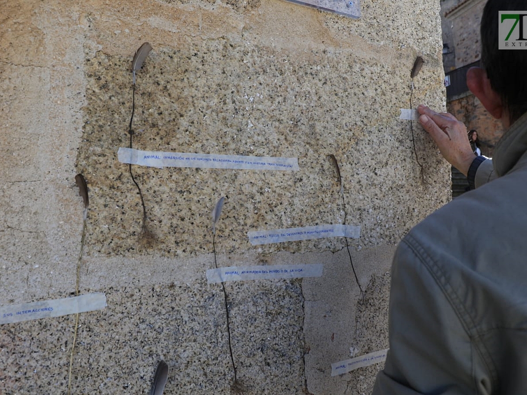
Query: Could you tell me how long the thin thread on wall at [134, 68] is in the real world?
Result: Around 14.5 inches.
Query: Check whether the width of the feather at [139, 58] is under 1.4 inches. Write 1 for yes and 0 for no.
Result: 1
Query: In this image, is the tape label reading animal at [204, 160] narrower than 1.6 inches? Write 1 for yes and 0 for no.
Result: 1
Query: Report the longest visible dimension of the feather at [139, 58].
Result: Around 3.3 inches.
